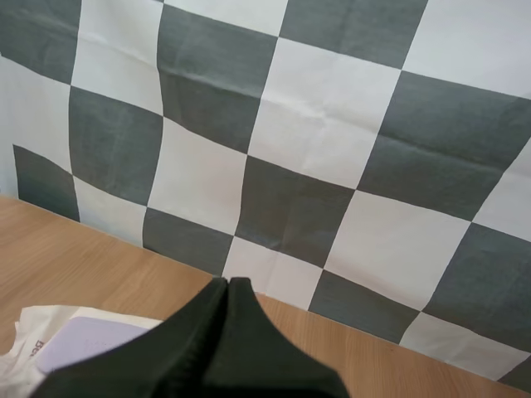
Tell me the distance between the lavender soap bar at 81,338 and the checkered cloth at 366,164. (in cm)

Looks like 38 cm.

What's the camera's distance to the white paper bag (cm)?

Roughly 34 cm.

